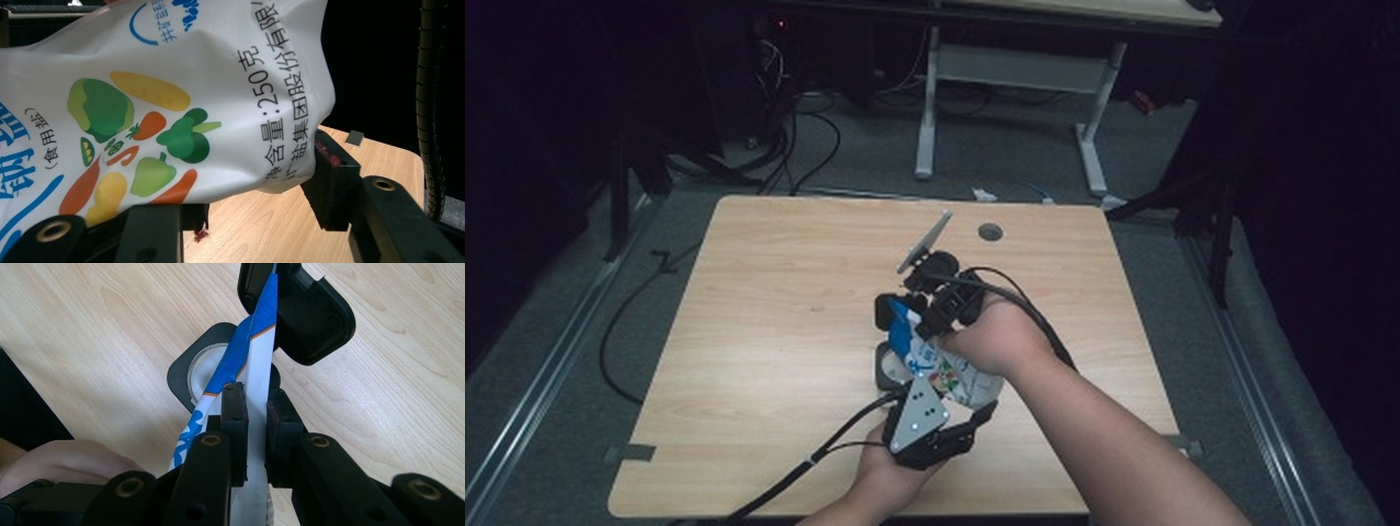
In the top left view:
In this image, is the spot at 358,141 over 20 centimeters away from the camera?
yep
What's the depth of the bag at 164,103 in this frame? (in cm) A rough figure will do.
7 centimeters
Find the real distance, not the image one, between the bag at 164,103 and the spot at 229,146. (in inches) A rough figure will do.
1 inch
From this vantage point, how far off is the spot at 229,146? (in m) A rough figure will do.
0.07 meters
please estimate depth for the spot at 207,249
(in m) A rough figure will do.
0.21 meters
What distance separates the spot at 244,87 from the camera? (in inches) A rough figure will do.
3 inches
